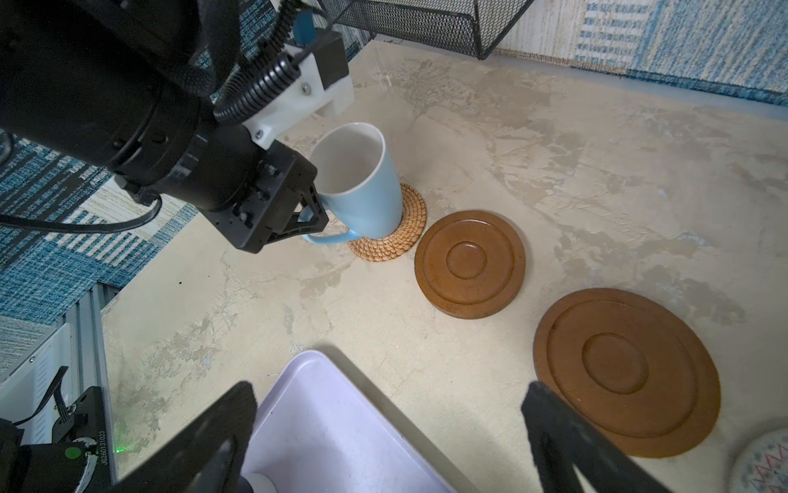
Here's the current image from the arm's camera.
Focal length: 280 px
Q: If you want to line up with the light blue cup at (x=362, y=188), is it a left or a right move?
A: left
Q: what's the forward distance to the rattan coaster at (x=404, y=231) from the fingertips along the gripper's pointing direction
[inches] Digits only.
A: 9
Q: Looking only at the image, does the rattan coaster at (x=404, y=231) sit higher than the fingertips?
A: yes
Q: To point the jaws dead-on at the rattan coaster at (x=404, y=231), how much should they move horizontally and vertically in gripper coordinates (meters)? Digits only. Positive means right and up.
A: [0.02, -0.05]
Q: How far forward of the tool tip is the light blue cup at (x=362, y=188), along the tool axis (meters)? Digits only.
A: 0.18
